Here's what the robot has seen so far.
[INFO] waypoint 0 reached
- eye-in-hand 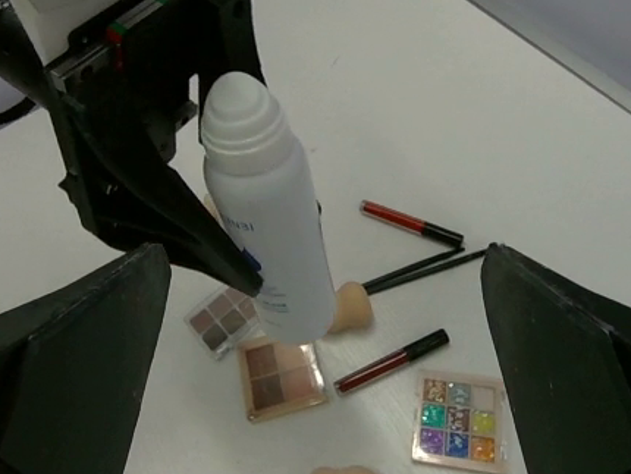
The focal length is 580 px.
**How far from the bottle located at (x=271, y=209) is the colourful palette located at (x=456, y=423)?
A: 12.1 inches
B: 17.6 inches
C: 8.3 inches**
A

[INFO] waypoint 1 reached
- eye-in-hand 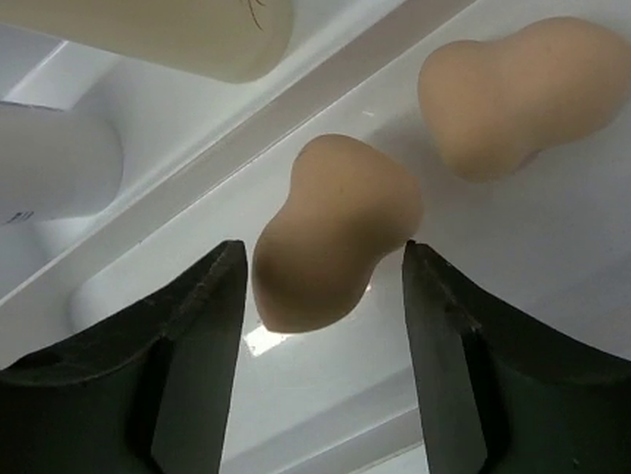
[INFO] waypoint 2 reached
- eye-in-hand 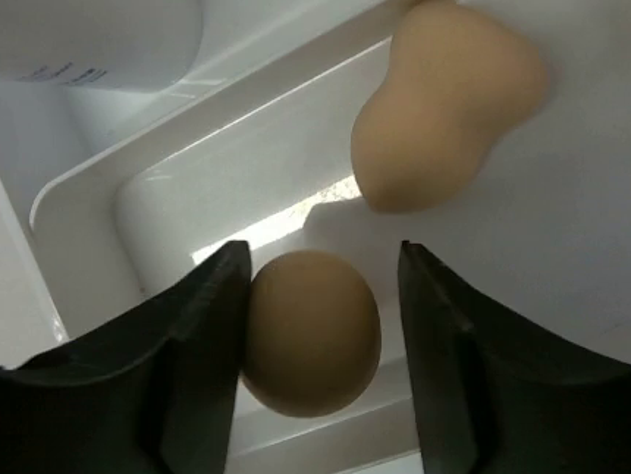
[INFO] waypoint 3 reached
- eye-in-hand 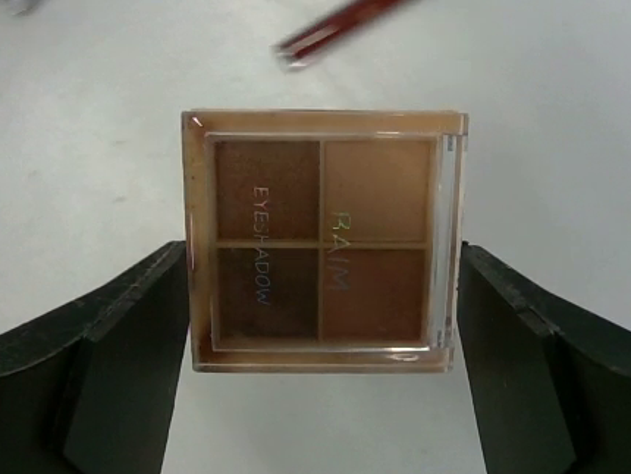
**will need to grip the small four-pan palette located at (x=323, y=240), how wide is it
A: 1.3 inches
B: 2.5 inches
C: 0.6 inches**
B

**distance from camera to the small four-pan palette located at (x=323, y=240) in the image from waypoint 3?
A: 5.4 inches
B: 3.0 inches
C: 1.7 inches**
A

